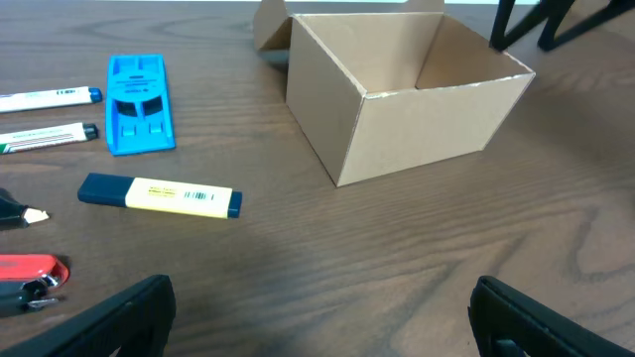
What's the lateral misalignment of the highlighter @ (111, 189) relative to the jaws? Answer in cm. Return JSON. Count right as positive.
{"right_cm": -15.3}
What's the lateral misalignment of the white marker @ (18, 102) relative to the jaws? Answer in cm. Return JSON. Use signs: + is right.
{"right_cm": -27.4}
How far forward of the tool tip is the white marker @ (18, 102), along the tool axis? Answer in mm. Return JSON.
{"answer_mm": 219}
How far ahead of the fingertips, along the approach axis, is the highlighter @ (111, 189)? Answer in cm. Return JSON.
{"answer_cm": 13.7}
